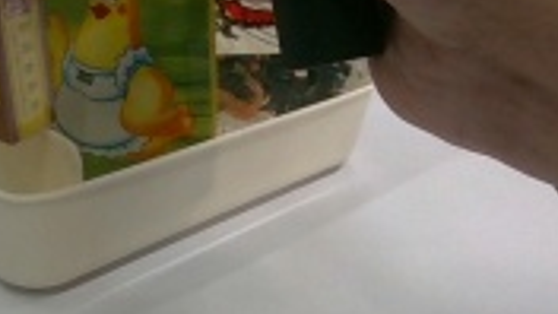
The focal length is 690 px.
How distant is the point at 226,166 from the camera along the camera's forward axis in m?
0.300

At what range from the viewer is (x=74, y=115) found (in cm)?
28.0

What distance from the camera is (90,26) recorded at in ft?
0.893

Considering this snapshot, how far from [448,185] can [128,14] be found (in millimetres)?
204

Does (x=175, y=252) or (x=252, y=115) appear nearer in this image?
(x=175, y=252)

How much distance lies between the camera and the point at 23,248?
0.241 m

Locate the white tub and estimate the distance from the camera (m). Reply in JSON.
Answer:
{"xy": [58, 229], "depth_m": 0.242}

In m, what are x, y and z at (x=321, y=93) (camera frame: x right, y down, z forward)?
(0.020, -0.031, 0.355)

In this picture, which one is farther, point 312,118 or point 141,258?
point 312,118

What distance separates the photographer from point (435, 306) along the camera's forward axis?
29.1 centimetres

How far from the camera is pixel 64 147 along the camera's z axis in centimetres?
24.7

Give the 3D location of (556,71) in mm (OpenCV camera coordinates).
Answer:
(52, -16, 141)

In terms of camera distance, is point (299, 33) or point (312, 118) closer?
point (299, 33)

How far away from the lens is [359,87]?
360mm

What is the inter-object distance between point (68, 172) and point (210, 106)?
65 millimetres

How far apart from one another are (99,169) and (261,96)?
97 millimetres

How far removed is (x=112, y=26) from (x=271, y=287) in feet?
0.406

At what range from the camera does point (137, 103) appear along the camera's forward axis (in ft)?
0.906
